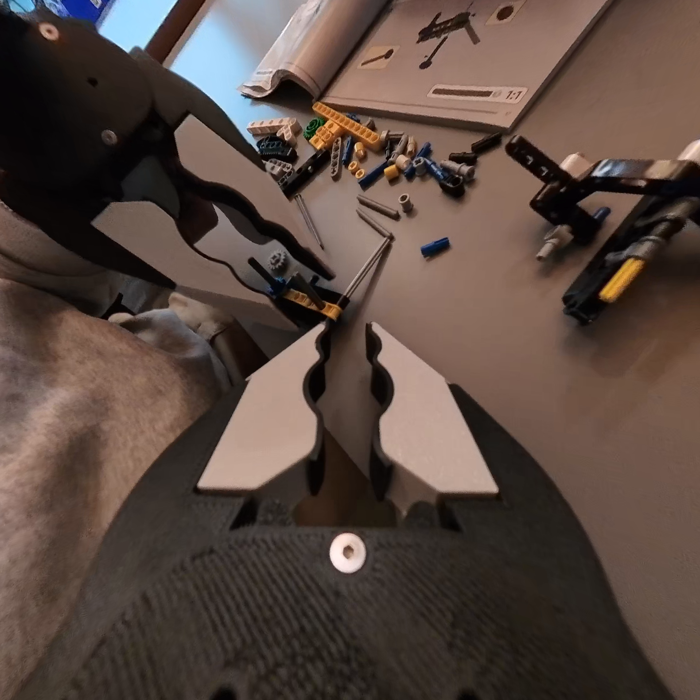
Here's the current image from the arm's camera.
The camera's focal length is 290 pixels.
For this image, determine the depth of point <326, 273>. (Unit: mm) about 172 millimeters
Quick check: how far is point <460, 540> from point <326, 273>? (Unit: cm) about 14.8 centimeters
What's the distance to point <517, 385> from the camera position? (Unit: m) about 0.127 meters
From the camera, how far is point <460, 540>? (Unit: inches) about 2.0 inches
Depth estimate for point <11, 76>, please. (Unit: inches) about 4.5 inches
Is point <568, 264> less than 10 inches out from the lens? yes
